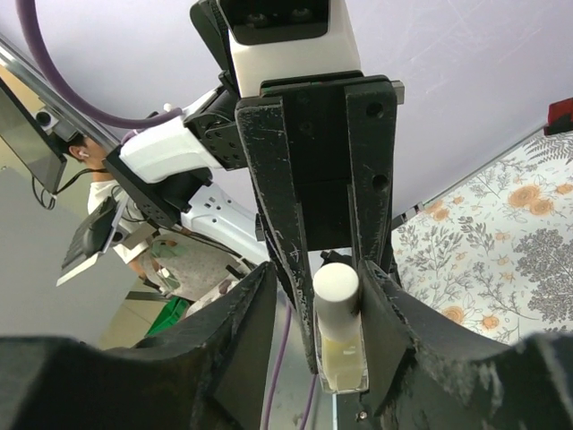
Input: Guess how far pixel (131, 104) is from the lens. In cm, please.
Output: 75.9 cm
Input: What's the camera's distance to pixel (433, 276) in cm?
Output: 57.3 cm
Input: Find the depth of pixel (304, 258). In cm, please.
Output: 17.7 cm
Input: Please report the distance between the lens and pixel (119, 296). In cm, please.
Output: 248.3 cm
